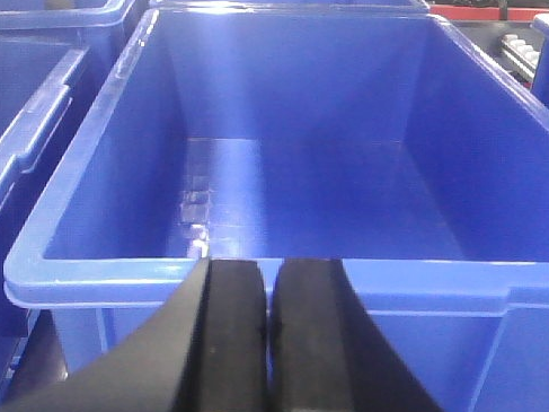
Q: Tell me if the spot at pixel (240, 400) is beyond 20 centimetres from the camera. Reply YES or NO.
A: NO.
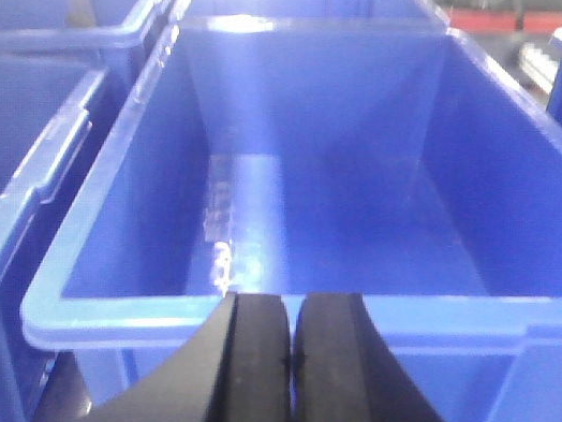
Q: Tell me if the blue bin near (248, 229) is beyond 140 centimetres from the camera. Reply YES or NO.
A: NO.
